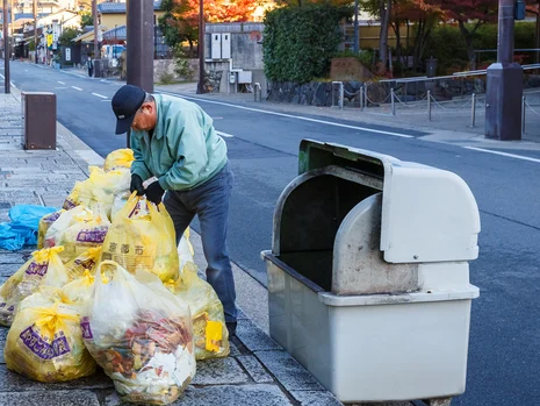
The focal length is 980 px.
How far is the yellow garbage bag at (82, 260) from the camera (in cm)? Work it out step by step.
Edge pixels: (67, 272), (101, 253)
True span ≈ 24.1 cm
Apparent span = √((101 - 67)² + (272 - 253)²) = 39 px
Depth = focal length × true span / apparent span = 980 × 24.1 / 39 = 605.6 cm
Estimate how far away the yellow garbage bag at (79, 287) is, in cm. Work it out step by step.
Edge pixels: (63, 300), (94, 277)
True span ≈ 19.7 cm
Apparent span = √((94 - 63)² + (300 - 277)²) = 39 px
Depth = focal length × true span / apparent span = 980 × 19.7 / 39 = 495.0 cm
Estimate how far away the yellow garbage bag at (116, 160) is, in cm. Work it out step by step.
Edge pixels: (104, 161), (134, 158)
True span ≈ 25.7 cm
Apparent span = √((134 - 104)² + (161 - 158)²) = 30 px
Depth = focal length × true span / apparent span = 980 × 25.7 / 30 = 839.5 cm
